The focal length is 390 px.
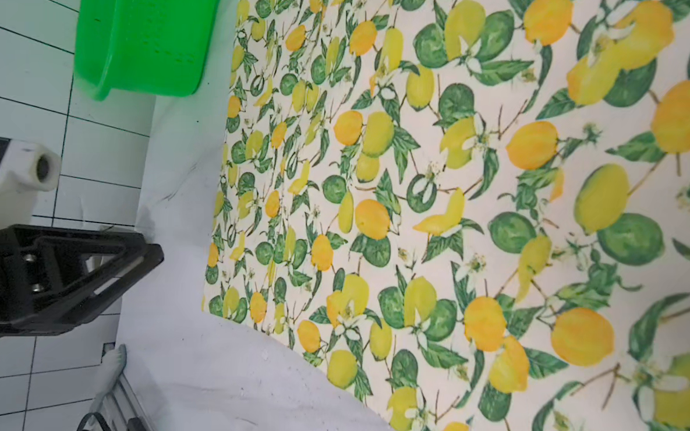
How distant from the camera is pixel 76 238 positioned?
0.32 m

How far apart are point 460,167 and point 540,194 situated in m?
0.05

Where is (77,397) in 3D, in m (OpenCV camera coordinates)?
(-0.430, 0.282, 0.695)

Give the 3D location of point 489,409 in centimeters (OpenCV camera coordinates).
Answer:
(6.7, 8.4, 16.8)

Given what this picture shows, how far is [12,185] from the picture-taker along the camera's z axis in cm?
33.9

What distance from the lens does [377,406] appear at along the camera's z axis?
0.735 ft

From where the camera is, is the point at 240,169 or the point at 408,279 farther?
the point at 240,169

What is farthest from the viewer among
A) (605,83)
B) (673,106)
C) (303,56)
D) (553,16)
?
(303,56)

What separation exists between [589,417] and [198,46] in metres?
0.52

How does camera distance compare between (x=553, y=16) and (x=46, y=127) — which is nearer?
(x=553, y=16)

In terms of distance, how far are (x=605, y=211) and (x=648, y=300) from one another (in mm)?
35

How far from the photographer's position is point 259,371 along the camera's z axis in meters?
0.33

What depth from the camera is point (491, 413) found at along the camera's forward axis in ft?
0.55

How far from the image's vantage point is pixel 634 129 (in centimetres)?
13.6

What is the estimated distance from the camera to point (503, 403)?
164mm

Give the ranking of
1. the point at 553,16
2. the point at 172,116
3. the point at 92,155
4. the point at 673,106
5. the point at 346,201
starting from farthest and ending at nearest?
the point at 92,155
the point at 172,116
the point at 346,201
the point at 553,16
the point at 673,106

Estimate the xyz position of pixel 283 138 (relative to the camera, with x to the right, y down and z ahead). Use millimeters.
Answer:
(-47, -58, 335)

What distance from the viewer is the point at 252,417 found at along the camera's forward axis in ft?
1.09

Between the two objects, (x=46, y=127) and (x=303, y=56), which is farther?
(x=46, y=127)

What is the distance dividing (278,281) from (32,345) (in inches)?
21.47

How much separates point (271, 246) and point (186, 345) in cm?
20.2

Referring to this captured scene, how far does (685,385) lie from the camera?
0.376ft

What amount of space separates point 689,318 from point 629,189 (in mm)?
47
